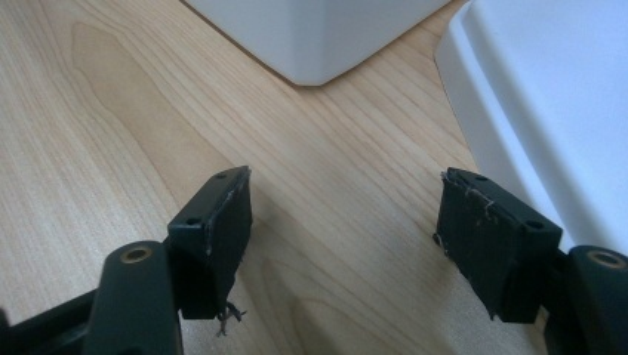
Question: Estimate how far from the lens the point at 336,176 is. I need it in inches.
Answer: 4.6

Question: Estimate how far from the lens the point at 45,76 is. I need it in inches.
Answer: 5.6

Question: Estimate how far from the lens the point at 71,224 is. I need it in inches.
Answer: 4.3

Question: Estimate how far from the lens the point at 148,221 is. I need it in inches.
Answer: 4.3

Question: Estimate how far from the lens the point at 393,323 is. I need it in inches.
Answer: 3.6

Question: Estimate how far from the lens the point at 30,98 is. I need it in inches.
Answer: 5.4

